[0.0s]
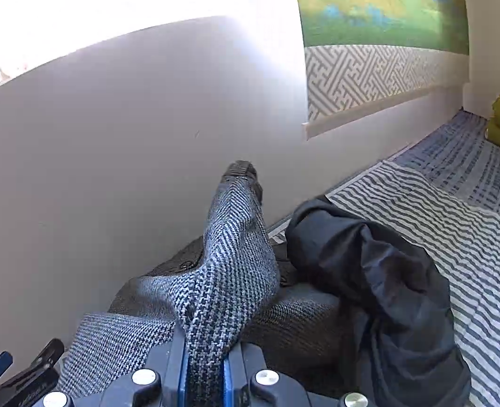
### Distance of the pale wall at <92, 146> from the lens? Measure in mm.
324 millimeters.

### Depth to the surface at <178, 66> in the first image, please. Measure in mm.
360 millimeters.

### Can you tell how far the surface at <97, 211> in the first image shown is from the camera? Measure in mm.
355 millimeters.

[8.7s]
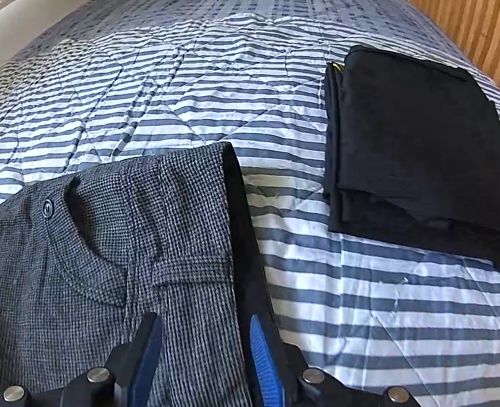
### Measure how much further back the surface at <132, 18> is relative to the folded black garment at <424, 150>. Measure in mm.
380 millimeters.

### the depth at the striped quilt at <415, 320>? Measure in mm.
172 millimeters.

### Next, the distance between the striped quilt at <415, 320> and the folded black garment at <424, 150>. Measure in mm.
125 millimeters.

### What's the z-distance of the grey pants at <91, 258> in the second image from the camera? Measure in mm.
187 millimeters.

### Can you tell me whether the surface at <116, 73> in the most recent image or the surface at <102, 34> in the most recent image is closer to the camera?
The surface at <116, 73> in the most recent image.

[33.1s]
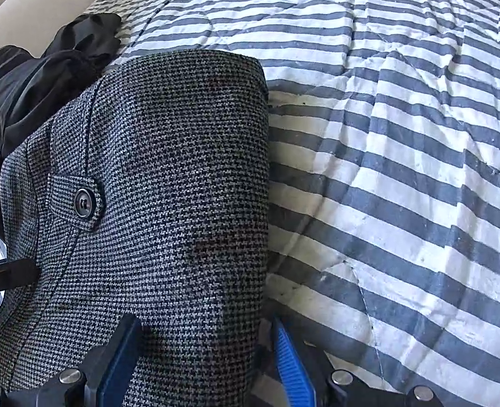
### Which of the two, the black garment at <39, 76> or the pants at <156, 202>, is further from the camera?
The black garment.

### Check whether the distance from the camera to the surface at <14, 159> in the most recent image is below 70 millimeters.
No.

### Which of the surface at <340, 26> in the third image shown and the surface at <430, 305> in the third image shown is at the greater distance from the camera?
The surface at <340, 26> in the third image shown.

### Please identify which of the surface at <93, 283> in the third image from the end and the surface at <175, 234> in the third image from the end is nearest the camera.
The surface at <93, 283> in the third image from the end.

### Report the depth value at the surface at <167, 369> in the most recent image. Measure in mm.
91 millimeters.

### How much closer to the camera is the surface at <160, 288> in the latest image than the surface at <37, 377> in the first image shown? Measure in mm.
37 millimeters.

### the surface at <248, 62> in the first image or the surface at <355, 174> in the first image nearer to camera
The surface at <248, 62> in the first image.

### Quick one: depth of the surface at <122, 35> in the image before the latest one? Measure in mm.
472 millimeters.

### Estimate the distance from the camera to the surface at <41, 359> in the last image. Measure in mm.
102 millimeters.

